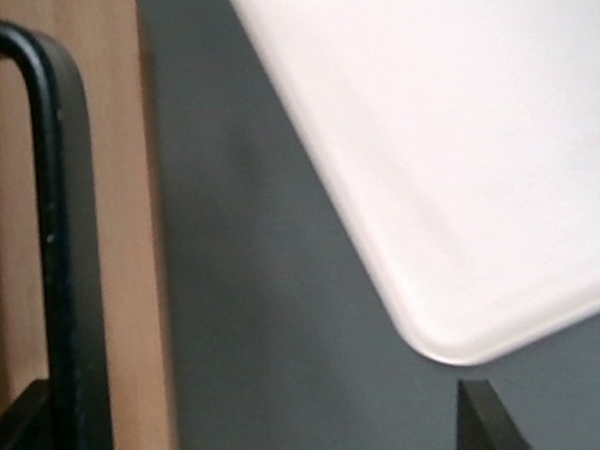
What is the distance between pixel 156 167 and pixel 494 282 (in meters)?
0.220

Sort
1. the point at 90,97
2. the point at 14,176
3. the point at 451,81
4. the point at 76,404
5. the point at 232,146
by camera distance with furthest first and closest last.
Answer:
the point at 232,146 → the point at 451,81 → the point at 90,97 → the point at 14,176 → the point at 76,404

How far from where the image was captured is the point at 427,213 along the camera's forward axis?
0.389 m

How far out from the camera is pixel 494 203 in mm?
380

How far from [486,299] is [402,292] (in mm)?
48

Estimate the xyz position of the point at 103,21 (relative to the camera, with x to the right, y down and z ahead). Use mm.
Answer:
(-74, -77, 242)

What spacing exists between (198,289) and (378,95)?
0.547ft

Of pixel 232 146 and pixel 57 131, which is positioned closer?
pixel 57 131

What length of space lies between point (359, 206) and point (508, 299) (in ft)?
0.329

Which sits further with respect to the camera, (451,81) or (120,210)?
(451,81)

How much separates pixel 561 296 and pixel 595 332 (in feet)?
0.087

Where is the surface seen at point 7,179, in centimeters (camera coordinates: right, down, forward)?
(-7.9, -1.2, 17.8)

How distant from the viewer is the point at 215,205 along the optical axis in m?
0.420

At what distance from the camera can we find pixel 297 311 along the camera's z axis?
0.414 metres

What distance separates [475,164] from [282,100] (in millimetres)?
122

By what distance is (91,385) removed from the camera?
13.5cm

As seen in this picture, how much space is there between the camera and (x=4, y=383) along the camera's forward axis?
0.171m

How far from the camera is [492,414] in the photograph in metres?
0.124

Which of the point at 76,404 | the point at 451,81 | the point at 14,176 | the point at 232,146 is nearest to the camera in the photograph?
the point at 76,404

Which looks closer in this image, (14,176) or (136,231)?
(14,176)

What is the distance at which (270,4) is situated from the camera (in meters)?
0.398

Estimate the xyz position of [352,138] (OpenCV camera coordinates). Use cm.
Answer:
(3.1, -5.2, 39.5)

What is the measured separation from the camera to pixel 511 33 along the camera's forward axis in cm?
36.9
